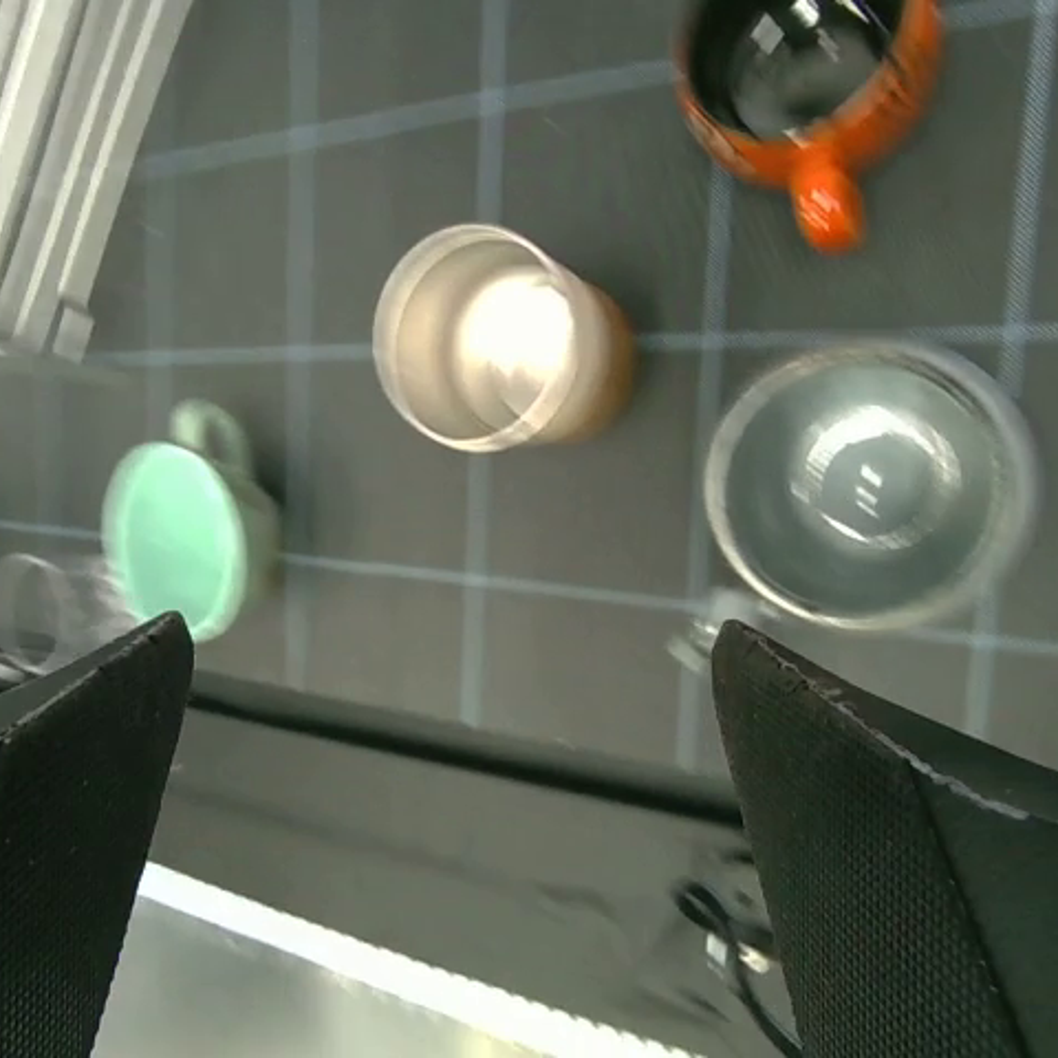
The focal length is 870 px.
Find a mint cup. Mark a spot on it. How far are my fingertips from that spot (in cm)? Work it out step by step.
Where the fingertips would meet: at (447, 632), depth ~ 14.9 cm
Mint cup: at (188, 519), depth ~ 45.8 cm
Ahead = object depth - fingertip depth = 45.8 - 14.9 = 30.9 cm
Right of the fingertips ~ -14.4 cm
Down from the fingertips ~ -2.3 cm
Straight-line distance = sqrt(ahead**2 + right**2 + down**2) = sqrt(30.9**2 + (-14.4)**2 + (-2.3)**2) = 34.2 cm
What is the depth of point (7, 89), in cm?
53.5
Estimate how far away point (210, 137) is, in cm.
46.5
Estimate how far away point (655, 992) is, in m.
0.374
